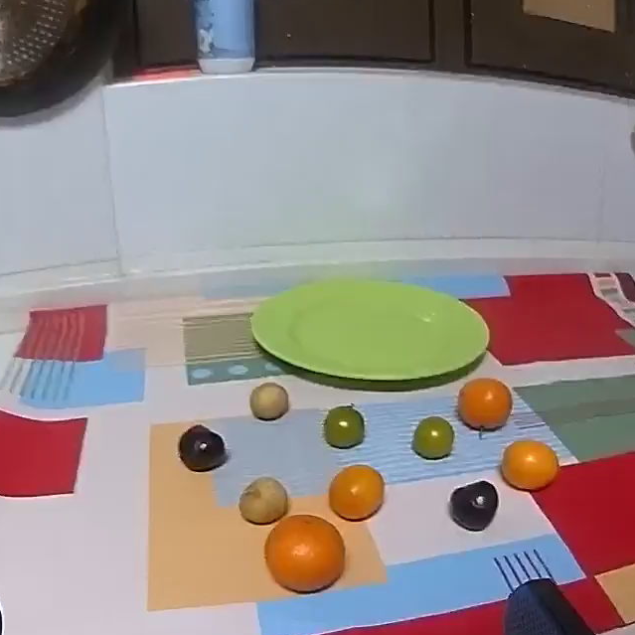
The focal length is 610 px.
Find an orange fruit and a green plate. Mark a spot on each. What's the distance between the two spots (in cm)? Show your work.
Orange fruit: at (306, 557), depth ~ 29.5 cm
Green plate: at (350, 329), depth ~ 57.8 cm
Difference in the image plane ~ 16.4 cm
Depth difference = 57.8 - 29.5 = 28.3 cm
Straight-line distance = sqrt(difference in the image plane**2 + depth difference**2) = sqrt(16.4**2 + 28.3**2) = 32.7 cm
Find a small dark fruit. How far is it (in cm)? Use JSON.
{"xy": [471, 504], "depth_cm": 33.3}
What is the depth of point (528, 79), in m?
0.62
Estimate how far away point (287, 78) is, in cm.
54.7
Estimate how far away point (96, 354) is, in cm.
56.4
